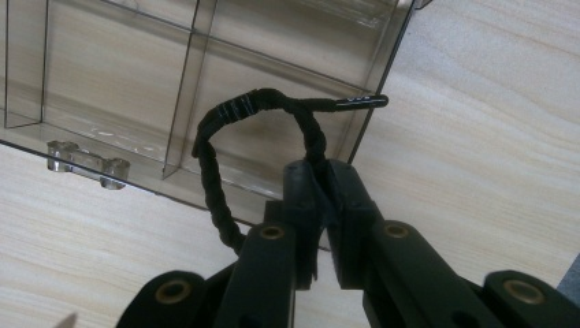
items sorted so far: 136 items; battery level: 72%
1. Who is nearer to the camera, the spot at pixel (242,108) or the box near (123,67)?
The spot at pixel (242,108).
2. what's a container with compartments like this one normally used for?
sorting and storing small items
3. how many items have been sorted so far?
136 items have been sorted so far.
4. the depth at the spot at pixel (432,73) (mm)? Roughly is fine.
Approx. 135 millimeters.
5. Please determine how far apart the spot near (85,164) and the box near (123,67) are. Give it in mm. Roughly is fine.
Approx. 49 millimeters.
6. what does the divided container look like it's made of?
it looks like it's made of clear, slightly tinted plastic.
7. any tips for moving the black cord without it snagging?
keep a firm grip on it and lift it straight up so its loose end clears the dividers and edge.
8. Let me check the distance from the spot at pixel (571,160) to the spot at pixel (157,237). Give it in mm. Roughly is fine.
Approx. 213 millimeters.
